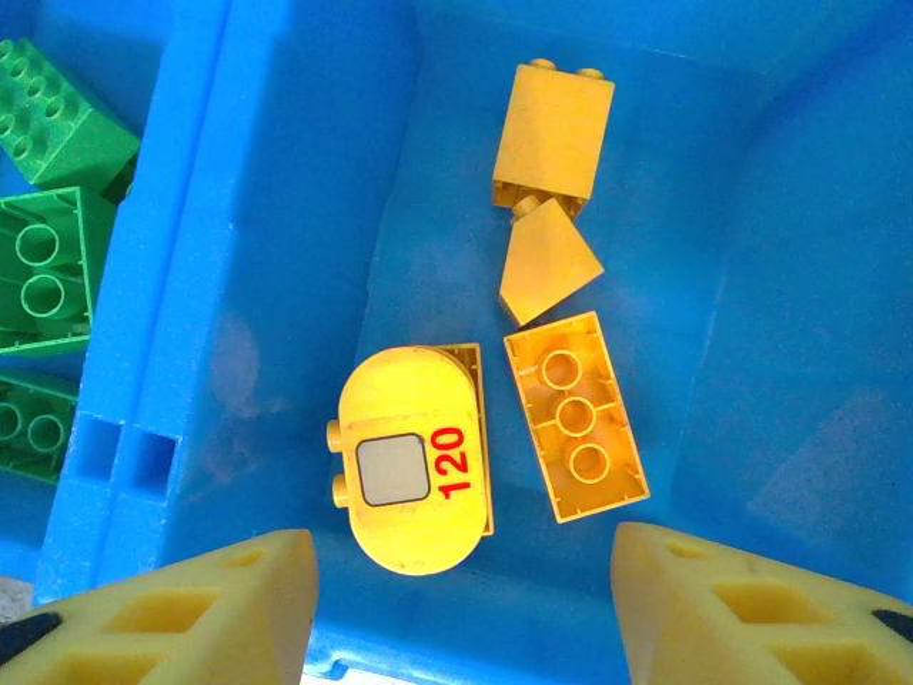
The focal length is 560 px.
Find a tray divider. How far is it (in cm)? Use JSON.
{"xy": [157, 286], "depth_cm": 10.1}
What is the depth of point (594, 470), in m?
0.182
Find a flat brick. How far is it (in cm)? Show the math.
Pixel: (575, 417)
Edges: (548, 324), (604, 510)
Size in the image = sqrt((604 - 548)**2 + (510 - 324)**2) = 194 px
Real size ~ 6.4 cm
Depth = focal length * real size / size in the image = 560 * 6.4 / 194 = 18.5 cm
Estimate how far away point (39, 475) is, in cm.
18.9
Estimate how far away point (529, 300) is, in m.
0.175
